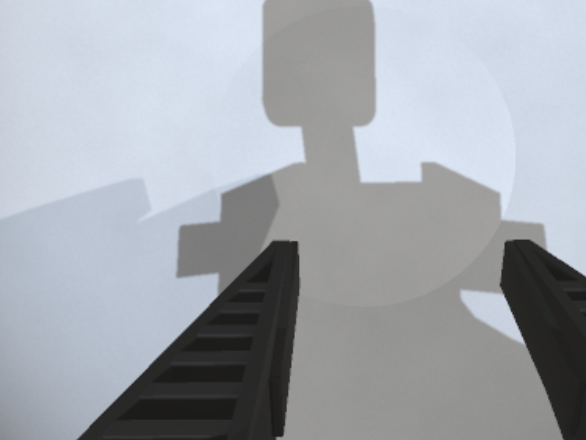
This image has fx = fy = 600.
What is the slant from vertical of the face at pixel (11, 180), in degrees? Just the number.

42

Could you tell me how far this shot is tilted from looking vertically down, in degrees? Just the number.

6

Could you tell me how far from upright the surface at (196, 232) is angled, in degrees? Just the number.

63

